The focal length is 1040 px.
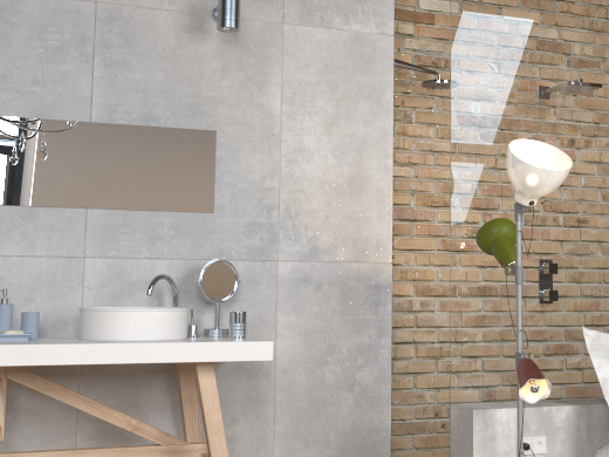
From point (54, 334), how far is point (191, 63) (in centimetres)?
133

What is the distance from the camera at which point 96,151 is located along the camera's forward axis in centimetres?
462

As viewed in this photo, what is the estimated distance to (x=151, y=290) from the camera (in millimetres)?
4478

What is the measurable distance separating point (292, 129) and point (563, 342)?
62.7 inches

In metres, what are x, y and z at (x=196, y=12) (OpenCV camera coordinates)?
(-0.50, -1.00, 4.80)

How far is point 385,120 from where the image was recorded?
507 cm

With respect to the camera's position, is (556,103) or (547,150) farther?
(556,103)

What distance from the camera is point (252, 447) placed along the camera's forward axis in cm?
479

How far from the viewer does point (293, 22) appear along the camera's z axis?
16.2 ft

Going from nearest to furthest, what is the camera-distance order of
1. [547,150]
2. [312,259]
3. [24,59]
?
[547,150] → [24,59] → [312,259]

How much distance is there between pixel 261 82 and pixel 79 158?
0.91 meters

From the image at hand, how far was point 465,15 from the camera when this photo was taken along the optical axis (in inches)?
179

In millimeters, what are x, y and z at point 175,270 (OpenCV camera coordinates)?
(-571, 181, 4716)

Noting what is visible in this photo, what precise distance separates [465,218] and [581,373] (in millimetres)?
892

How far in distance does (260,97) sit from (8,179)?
1174 millimetres

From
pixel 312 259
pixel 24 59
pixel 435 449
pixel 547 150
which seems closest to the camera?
pixel 547 150

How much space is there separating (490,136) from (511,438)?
1296 mm

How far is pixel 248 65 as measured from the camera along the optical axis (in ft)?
16.0

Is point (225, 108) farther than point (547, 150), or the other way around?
point (225, 108)

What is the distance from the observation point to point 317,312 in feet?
16.1

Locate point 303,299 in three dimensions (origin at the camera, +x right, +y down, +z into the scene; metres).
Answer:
(0.00, 0.33, 4.90)

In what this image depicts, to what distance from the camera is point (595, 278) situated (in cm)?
468

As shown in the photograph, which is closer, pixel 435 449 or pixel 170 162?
pixel 170 162
